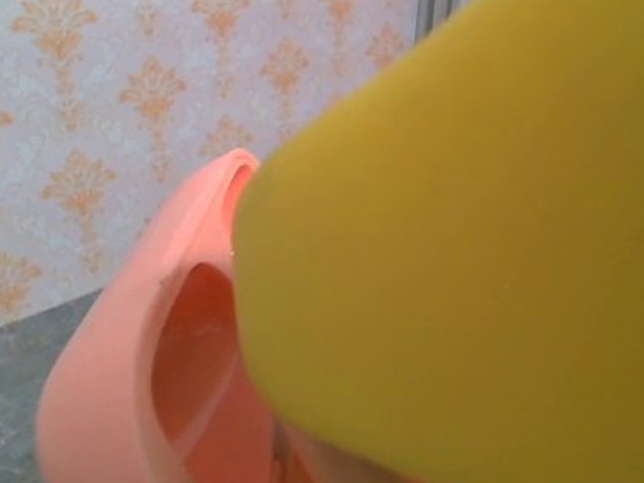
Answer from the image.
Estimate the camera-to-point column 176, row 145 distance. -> about 57.9 centimeters
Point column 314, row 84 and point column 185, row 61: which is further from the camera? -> point column 314, row 84
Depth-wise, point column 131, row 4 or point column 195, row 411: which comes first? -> point column 195, row 411
